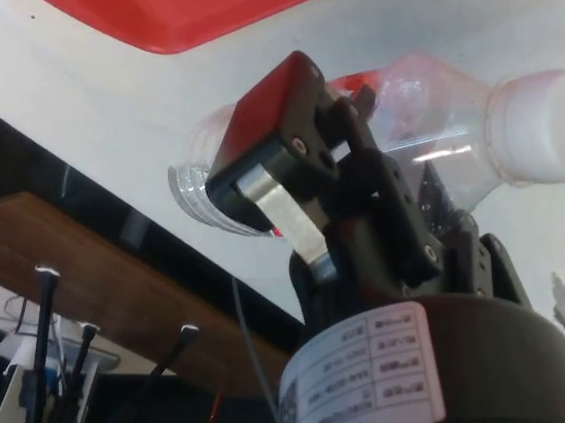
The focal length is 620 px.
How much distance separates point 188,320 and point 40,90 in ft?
2.053

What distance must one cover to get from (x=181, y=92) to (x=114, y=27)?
87mm

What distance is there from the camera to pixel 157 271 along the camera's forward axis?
94.7cm

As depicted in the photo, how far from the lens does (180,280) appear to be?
38.28 inches

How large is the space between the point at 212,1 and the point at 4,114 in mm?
276

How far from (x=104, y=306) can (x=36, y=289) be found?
11.9 cm

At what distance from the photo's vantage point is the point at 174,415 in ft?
5.087

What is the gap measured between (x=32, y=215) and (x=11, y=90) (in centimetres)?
35.4

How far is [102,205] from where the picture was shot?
864 mm

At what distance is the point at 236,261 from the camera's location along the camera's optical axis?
0.741 meters

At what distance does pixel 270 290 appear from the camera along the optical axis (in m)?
0.795

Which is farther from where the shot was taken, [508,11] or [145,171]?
[145,171]

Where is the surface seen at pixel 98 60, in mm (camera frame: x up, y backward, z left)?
(114, -478, 138)

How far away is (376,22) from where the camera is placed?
1.257ft

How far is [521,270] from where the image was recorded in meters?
0.603

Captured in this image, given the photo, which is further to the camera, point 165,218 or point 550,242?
point 165,218

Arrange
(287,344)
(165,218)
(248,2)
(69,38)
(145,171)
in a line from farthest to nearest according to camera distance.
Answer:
(287,344)
(165,218)
(145,171)
(69,38)
(248,2)

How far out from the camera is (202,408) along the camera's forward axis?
152.6 cm

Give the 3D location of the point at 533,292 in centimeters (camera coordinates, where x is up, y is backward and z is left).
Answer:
(-8.3, -63.6, -25.6)

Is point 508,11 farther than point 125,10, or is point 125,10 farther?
point 125,10

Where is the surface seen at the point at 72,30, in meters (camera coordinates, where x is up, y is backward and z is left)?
(0.129, -0.456, 0.150)

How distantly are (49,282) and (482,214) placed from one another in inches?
29.42

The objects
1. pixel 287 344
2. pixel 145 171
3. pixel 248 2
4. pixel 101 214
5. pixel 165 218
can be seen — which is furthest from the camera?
pixel 287 344
